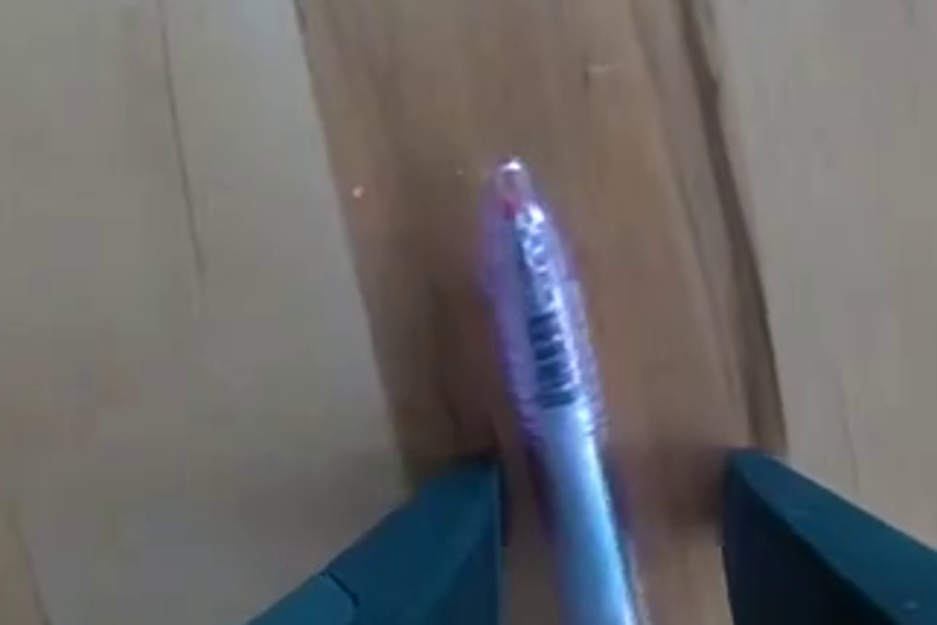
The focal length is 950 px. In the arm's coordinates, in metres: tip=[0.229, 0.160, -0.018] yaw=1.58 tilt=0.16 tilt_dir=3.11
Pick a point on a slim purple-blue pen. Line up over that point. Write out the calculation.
Slim purple-blue pen: pixel (551, 370)
Spot straight below the gripper: (620, 487)
Error right in the image ~ -0.008 m
Error up in the image ~ 0.017 m
Image right, in the arm's axes = (cos(yaw), sin(yaw)) = (cos(1.58), sin(1.58)) = (-0.009, 1.000)
Image up, in the arm's axes = (-sin(yaw), cos(yaw)) = (-1.000, -0.009)
Move = error right * image right + error up * image up = -0.008 * (-0.009, 1.000) + 0.017 * (-1.000, -0.009) = (-0.017, -0.008) m
Goal = tip + move = (0.229, 0.160) + (-0.017, -0.008) = (0.212, 0.152) m
Distance to move = sqrt((-0.017)**2 + (-0.008)**2) = 0.019 m
Lined up before moving (within 0.02 m)? 0.019 < 0.02, so yes
